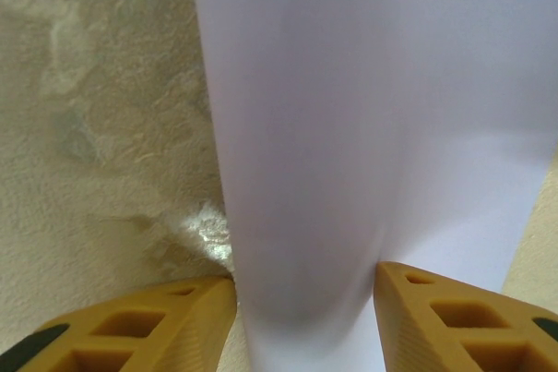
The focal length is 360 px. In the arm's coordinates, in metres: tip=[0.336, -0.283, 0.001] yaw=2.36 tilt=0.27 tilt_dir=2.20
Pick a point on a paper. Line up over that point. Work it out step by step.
Paper: pixel (397, 71)
Going straight down, the gripper lands at: (294, 279)
Gap right in the image ≈ 0.020 m
Gap up in the image ≈ 0.054 m
Image right, in the arm's axes = (cos(yaw), sin(yaw)) = (cos(2.36), sin(2.36)) = (-0.710, 0.704)
Image up, in the arm's axes = (-sin(yaw), cos(yaw)) = (-0.704, -0.710)
Move = gap right × image right + gap up × image up = 0.020 × (-0.710, 0.704) + 0.054 × (-0.704, -0.710) = (-0.052, -0.024) m
New position = tip + move = (0.336, -0.283) + (-0.052, -0.024) = (0.284, -0.307) m
Length of the move = √((-0.052)² + (-0.024)²) = 0.057 m
Already lined up (within 0.02 m)? 0.057 ≥ 0.02, so no
